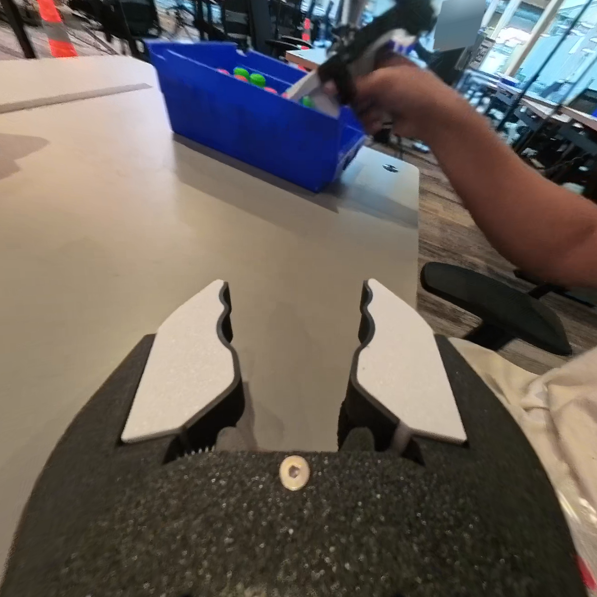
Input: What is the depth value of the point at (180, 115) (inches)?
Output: 15 in
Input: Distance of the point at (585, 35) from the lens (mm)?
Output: 3640 mm
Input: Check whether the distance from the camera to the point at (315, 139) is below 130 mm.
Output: nope
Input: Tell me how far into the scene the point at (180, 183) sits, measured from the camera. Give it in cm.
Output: 32 cm
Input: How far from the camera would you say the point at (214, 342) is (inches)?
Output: 3 in
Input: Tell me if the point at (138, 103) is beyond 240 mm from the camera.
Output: yep
